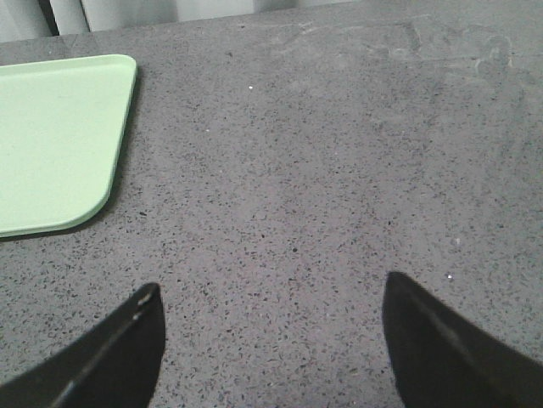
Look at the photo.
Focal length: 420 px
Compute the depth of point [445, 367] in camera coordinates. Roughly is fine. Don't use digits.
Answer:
Eight centimetres
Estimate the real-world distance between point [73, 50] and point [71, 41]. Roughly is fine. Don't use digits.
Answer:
Three centimetres
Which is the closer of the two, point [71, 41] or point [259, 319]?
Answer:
Point [259, 319]
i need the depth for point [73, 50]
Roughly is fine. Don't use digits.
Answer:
Fifty-four centimetres
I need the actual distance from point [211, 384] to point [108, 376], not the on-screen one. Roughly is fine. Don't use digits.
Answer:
Seventeen centimetres
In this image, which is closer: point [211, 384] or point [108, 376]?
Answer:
Point [108, 376]
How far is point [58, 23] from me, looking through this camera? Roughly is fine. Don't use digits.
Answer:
Fifty-seven centimetres
